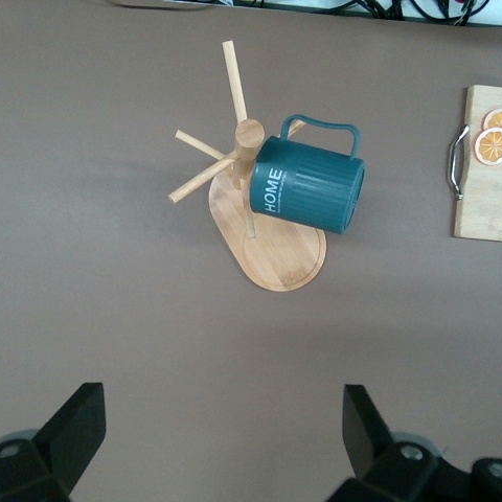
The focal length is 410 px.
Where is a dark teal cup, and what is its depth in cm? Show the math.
Location: (302, 183)
Edges: (258, 157), (361, 183)
Span in pixels = sqrt((361 - 258)^2 + (183 - 157)^2) = 106 px
Physical span ≈ 9.2 cm
Distance = focal length * physical span / span in pixels = 410 * 9.2 / 106 = 35.6 cm
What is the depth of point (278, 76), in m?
0.62
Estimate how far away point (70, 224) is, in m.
0.61
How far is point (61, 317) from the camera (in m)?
0.61
